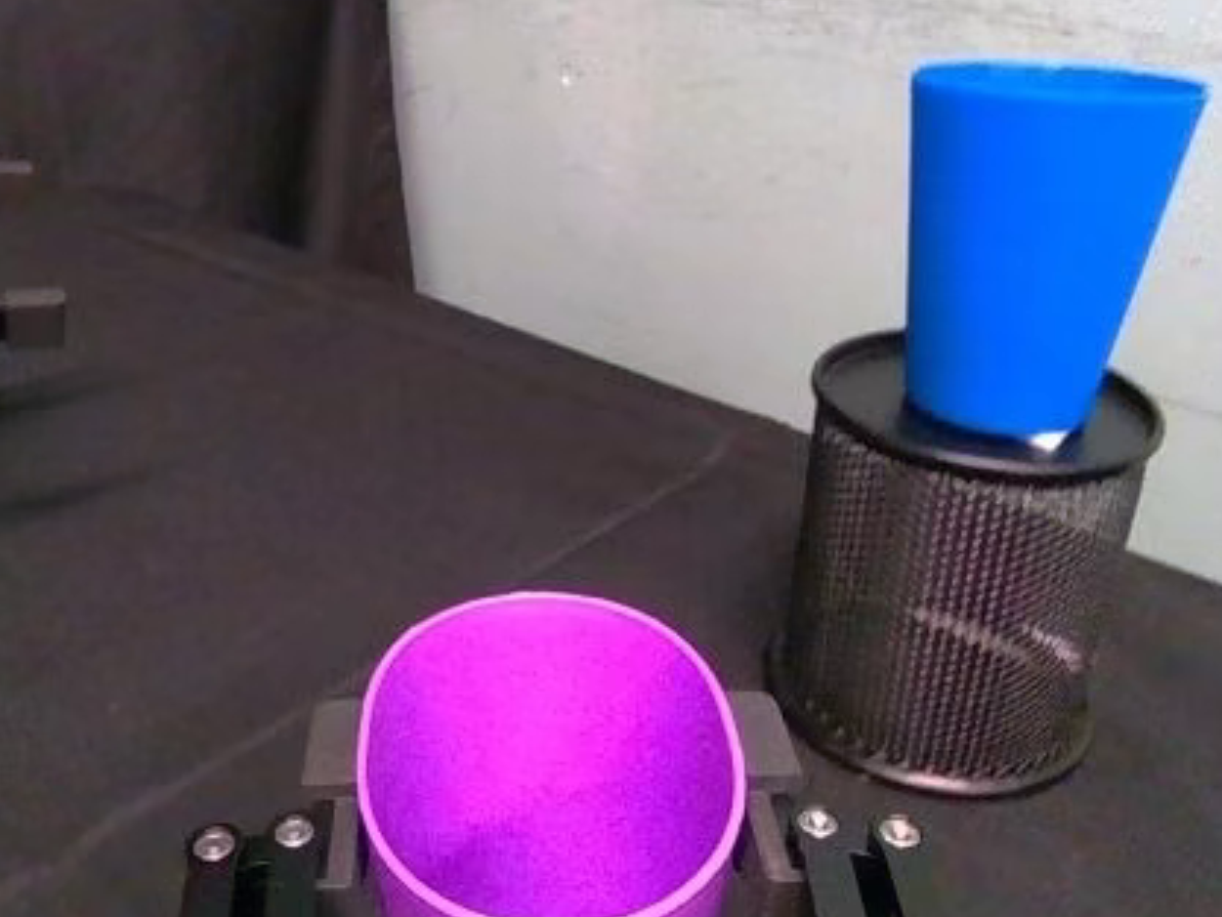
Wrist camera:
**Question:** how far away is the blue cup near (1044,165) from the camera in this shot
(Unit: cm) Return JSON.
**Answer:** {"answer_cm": 24.8}

